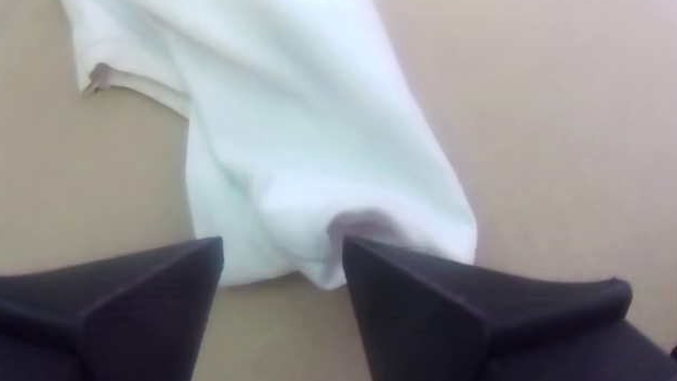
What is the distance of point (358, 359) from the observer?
0.554 ft

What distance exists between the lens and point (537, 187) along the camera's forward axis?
0.186 m

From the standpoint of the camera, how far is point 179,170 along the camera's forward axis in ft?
0.643

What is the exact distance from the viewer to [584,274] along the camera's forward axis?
173 mm

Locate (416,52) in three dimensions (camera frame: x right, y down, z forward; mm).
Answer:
(48, -80, 209)

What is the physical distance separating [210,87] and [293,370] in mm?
143

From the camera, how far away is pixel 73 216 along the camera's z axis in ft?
0.628

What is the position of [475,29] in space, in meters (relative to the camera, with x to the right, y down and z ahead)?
(0.090, -0.099, 0.212)

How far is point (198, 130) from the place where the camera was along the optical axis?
170 millimetres

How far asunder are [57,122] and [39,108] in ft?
0.094

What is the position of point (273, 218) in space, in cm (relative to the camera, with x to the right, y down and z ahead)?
(-2.4, 1.1, 14.1)

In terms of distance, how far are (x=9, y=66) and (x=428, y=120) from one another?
35.2 centimetres

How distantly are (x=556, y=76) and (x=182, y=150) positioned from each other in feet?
0.767

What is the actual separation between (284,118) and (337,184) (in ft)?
0.127

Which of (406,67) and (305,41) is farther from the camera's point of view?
(406,67)

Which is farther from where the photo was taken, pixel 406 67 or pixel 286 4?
pixel 406 67

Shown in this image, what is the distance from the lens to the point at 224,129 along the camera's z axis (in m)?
0.162

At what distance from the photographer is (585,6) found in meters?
0.216

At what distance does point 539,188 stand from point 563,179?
18mm

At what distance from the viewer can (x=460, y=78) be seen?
204mm
